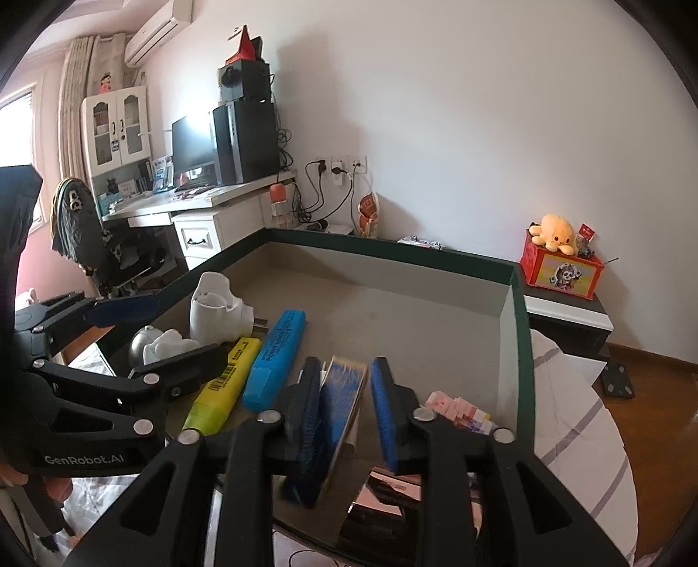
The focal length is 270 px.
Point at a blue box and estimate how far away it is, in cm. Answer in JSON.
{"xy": [338, 408], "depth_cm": 10.4}
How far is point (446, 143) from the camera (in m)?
0.885
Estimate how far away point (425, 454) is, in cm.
6.4
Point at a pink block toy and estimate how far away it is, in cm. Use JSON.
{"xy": [456, 410], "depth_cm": 12.8}
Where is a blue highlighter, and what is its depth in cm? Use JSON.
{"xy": [273, 359], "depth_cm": 18.2}
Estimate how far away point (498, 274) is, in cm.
21.1
